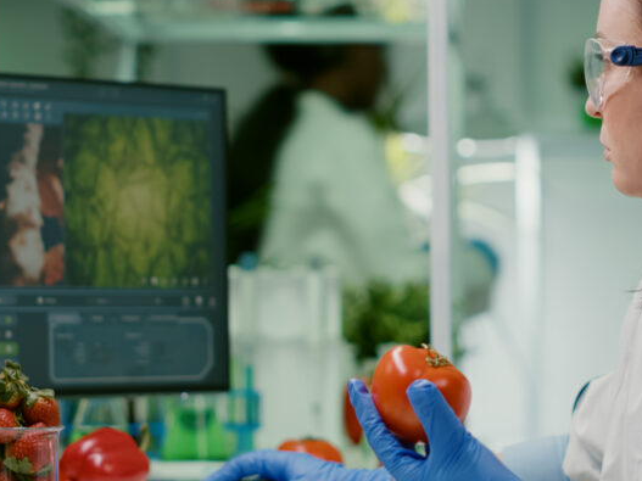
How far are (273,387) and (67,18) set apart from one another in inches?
37.2

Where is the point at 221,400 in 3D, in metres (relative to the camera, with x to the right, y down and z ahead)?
(-0.18, 0.29, 2.11)

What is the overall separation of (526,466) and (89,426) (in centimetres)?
77

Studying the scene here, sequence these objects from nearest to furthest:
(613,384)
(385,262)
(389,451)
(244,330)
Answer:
(389,451)
(613,384)
(244,330)
(385,262)

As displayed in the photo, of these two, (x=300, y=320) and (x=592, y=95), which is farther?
(x=300, y=320)

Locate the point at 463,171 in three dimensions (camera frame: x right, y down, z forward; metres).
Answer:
(0.48, -0.23, 3.86)

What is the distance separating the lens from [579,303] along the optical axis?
150 inches

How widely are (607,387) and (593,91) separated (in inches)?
17.2

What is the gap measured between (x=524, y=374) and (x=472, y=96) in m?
0.97

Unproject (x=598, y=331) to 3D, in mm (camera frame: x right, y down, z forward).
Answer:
(927, 305, 3802)

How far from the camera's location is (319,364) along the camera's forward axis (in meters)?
2.19

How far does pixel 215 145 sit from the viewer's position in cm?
188

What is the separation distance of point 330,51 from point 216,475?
1474 mm

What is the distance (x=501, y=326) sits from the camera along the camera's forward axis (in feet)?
12.8

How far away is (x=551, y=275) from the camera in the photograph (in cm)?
384

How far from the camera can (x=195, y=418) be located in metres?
2.07

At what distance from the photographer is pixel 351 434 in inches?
84.3

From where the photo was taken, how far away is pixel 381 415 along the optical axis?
1391 mm

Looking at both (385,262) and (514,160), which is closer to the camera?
(385,262)

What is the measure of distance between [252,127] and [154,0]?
0.59 meters

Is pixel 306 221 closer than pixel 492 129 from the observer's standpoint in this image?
Yes

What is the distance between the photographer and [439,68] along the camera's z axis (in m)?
1.91

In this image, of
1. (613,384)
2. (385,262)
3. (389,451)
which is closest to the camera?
(389,451)
